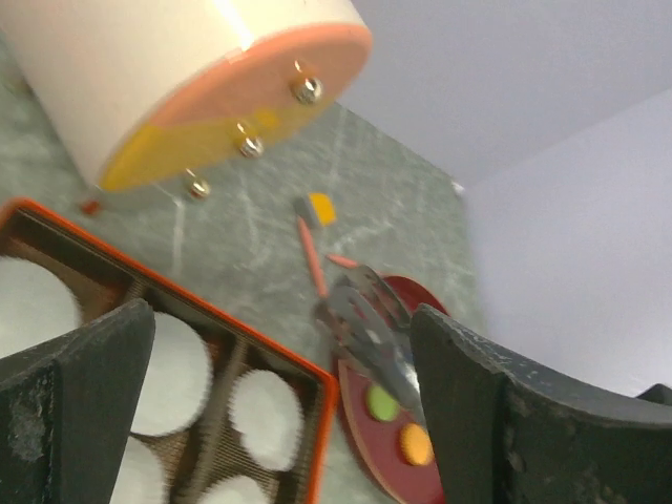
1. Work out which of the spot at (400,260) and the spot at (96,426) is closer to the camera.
The spot at (96,426), by the look of it.
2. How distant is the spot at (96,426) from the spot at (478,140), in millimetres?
It's about 874 mm.
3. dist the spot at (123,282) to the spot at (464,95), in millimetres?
Just about 633 mm.
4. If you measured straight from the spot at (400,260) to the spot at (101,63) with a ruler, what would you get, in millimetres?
~539 mm
